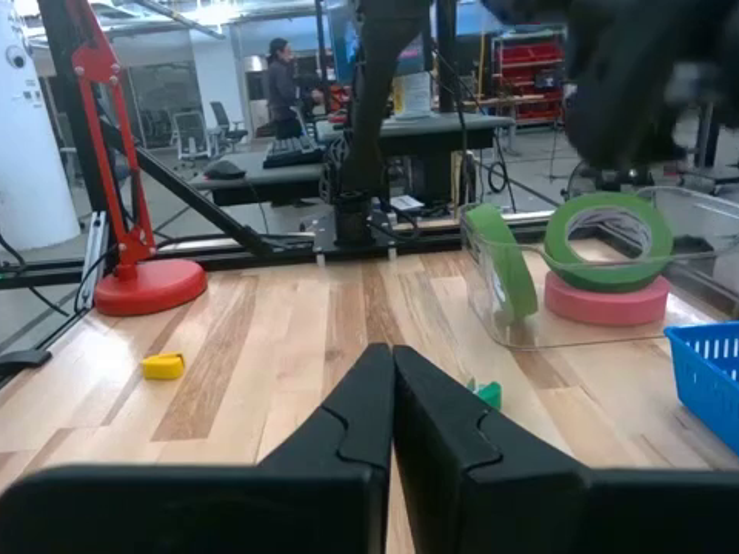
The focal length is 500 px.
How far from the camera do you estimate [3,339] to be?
241.5cm

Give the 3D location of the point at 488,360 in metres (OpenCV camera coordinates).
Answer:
(0.108, 0.077, 0.462)

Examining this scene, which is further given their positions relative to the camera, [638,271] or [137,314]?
[137,314]

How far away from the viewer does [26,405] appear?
0.439 meters

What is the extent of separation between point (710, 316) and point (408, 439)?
0.537 m

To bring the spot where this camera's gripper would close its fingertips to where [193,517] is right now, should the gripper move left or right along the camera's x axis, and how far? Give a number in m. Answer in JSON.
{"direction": "left", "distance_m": 0.018}

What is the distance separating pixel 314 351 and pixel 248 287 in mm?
222

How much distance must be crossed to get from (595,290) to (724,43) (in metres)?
0.380

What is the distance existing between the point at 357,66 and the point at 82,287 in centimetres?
45.8

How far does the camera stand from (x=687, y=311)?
51.8 cm

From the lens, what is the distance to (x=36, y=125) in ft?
10.285

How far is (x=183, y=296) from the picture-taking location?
64.5 centimetres

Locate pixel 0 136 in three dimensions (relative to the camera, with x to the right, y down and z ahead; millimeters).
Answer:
(-2343, -894, 3052)

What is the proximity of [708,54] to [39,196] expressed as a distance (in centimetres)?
386.4

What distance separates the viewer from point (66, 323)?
1.982ft

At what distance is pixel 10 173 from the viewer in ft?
10.242

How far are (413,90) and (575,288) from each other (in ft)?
3.062

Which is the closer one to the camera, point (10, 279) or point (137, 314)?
point (137, 314)

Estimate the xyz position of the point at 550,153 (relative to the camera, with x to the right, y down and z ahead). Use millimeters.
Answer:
(1535, -1056, 4337)

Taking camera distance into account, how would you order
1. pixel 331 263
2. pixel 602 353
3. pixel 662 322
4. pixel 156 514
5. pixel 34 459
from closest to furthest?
pixel 156 514 → pixel 34 459 → pixel 602 353 → pixel 662 322 → pixel 331 263

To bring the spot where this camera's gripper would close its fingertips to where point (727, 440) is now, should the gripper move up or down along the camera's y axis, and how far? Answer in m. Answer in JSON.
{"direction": "down", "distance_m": 0.088}

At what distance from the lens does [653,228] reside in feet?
1.715

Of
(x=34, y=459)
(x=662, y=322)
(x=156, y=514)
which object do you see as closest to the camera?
(x=156, y=514)

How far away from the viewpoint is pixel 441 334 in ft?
1.699

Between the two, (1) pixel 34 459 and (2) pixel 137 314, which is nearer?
(1) pixel 34 459

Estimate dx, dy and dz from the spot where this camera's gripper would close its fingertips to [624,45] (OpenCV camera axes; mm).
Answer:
(74, -91, 50)

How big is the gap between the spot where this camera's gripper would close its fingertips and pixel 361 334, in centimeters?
42.3
